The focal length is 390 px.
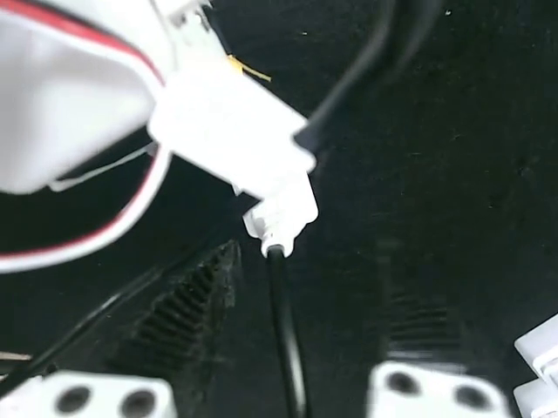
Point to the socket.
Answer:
[228, 131]

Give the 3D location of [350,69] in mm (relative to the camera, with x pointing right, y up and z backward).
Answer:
(32, 55, -163)

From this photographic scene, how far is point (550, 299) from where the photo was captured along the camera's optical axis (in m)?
0.215

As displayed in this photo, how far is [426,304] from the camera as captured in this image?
9.8 cm

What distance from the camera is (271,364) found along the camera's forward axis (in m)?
0.213

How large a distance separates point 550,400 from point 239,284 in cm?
19.5

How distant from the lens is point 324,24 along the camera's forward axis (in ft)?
0.514

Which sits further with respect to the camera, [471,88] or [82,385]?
[471,88]

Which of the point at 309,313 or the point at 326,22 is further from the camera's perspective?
the point at 309,313

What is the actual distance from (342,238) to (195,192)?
0.073 meters

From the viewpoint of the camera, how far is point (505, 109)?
0.577 ft

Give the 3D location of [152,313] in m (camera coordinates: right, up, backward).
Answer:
(-0.029, -0.026, -0.095)

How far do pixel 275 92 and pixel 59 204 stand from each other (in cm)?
10.5

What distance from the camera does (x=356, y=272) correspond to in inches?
7.79

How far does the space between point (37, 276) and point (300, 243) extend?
123mm

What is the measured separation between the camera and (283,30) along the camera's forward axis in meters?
0.156

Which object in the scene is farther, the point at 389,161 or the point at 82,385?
the point at 389,161

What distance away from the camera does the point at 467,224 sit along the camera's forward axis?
0.194 metres

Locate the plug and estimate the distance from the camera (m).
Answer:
[281, 216], 0.146 m
